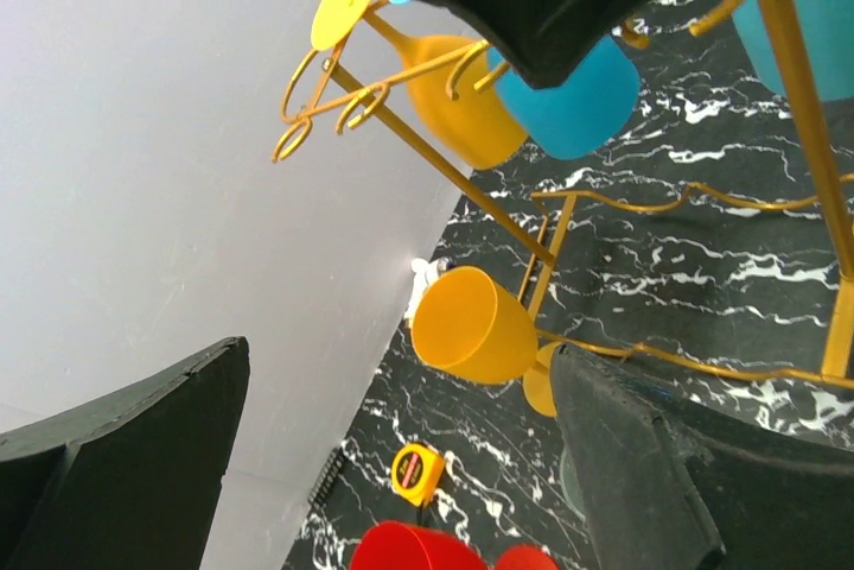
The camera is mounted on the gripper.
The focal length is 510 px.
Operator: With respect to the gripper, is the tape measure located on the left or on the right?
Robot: right
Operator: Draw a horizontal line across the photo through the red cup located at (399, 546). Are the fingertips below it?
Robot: no
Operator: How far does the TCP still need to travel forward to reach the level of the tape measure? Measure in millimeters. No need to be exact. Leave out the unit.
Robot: 122
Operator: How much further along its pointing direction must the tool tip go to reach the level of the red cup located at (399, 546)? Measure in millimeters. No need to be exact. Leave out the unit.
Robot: 11
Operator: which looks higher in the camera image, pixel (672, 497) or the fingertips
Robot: the fingertips
